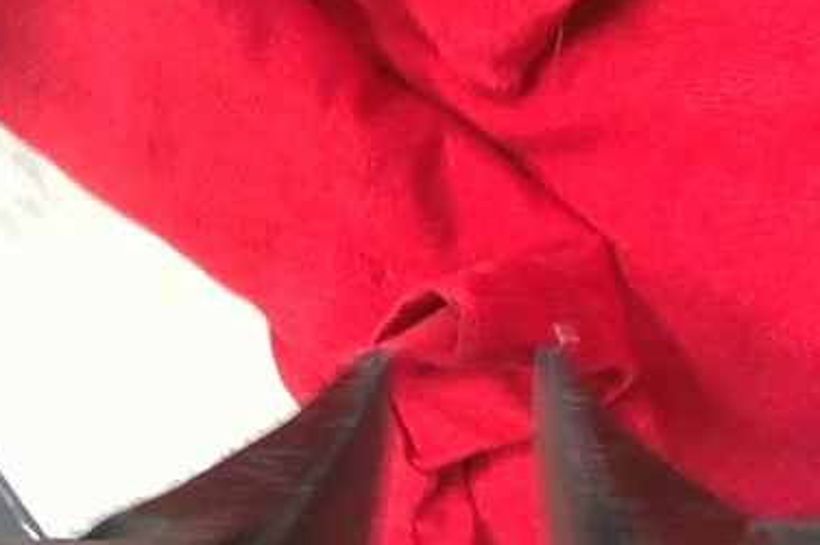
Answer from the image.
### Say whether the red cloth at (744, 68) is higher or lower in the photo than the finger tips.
higher

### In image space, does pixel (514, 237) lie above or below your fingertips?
above

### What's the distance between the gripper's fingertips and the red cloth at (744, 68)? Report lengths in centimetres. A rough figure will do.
7 centimeters

